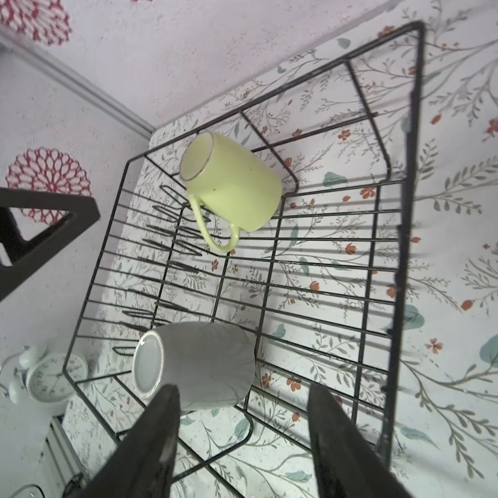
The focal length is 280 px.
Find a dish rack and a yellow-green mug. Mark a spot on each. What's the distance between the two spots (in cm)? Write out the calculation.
Dish rack: at (162, 281), depth ~ 48.1 cm
Yellow-green mug: at (228, 180), depth ~ 29.2 cm
Offset in the image plane ~ 17.4 cm
Depth offset = 48.1 - 29.2 = 18.9 cm
Distance = sqrt(offset in the image plane**2 + depth offset**2) = sqrt(17.4**2 + 18.9**2) = 25.7 cm
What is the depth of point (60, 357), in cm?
56.1
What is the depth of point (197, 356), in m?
0.254
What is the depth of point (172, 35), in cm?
51.5
